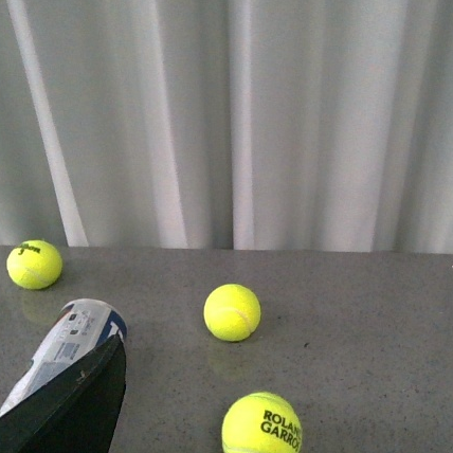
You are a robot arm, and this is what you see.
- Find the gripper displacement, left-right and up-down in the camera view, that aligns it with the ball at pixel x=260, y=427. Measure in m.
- 0.008 meters left / 0.218 meters down.
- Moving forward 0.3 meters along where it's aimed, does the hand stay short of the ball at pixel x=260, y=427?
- No.
